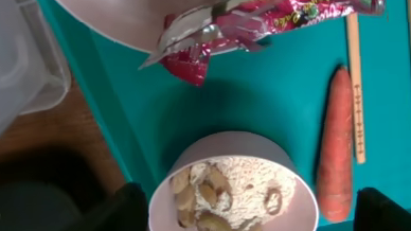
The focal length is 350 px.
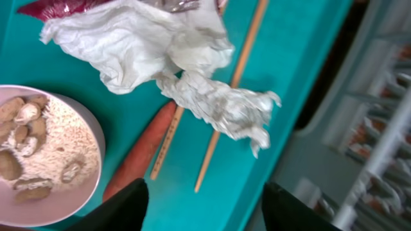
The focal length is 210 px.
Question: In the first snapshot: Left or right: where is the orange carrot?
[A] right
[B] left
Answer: [A] right

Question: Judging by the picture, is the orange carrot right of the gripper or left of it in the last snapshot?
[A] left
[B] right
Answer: [A] left

